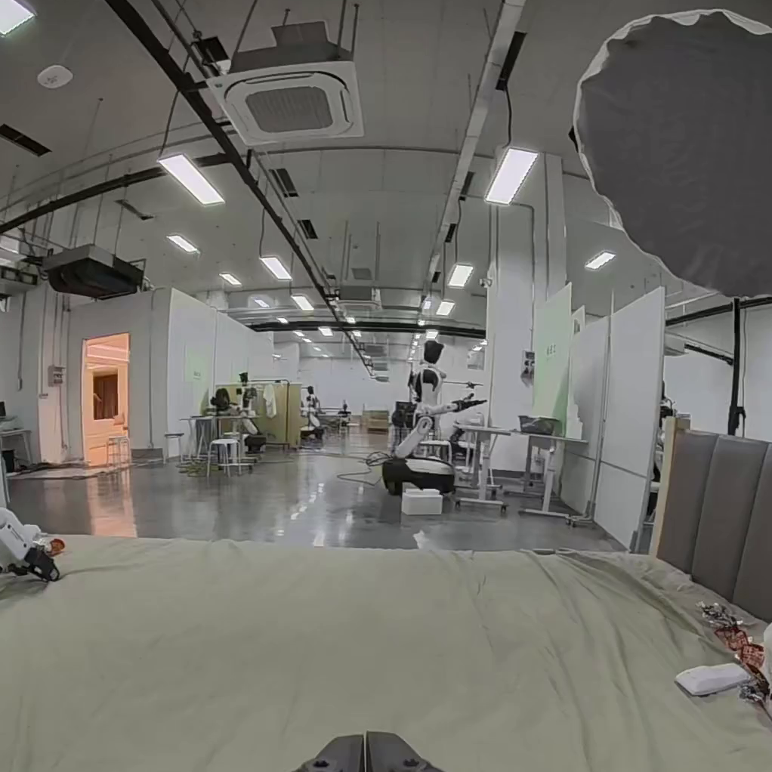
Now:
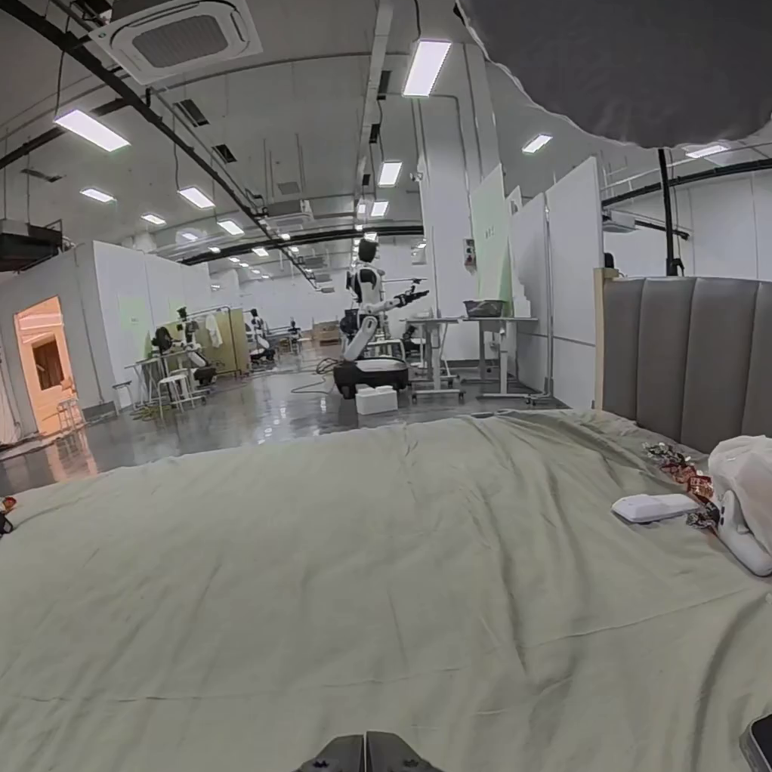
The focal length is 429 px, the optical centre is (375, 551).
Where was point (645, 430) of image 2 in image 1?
[699, 585]
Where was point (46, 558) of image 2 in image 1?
[98, 629]
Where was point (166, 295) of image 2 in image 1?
[230, 356]
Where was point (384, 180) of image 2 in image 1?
[454, 280]
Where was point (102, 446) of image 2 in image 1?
[143, 492]
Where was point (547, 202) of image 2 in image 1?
[611, 327]
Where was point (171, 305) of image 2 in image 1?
[234, 368]
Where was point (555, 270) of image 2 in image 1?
[611, 395]
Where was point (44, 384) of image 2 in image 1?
[98, 414]
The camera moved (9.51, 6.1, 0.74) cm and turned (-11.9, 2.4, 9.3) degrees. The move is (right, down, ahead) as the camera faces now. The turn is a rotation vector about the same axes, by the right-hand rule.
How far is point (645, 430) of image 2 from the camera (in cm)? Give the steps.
Match in image 1: (699, 585)
Lens distortion: too large to triangulate
Estimated depth ≈ 78.4 cm
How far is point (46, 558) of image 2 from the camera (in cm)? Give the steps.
Match in image 1: (98, 629)
Lens distortion: too large to triangulate
Estimated depth ≈ 56.2 cm
